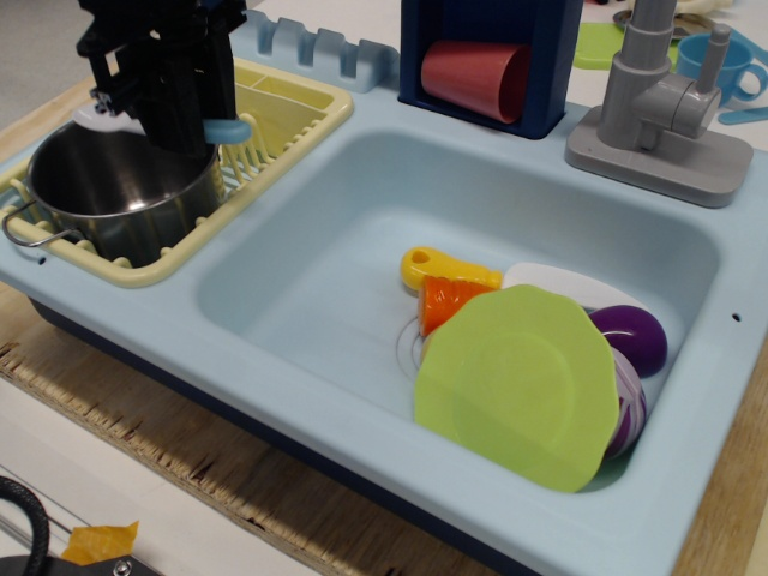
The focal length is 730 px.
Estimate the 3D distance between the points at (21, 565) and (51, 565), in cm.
1.1
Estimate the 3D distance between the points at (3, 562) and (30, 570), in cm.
1.1
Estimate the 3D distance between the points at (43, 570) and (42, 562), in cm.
0.3
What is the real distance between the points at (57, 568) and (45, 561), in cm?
0.6
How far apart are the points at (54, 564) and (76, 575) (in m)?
0.010
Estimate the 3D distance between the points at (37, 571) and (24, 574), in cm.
0.4
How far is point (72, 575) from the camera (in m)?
0.251
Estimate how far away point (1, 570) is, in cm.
25.3
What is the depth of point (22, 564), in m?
0.254
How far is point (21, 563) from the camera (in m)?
0.254
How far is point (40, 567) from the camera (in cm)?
25.3
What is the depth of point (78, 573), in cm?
25.2
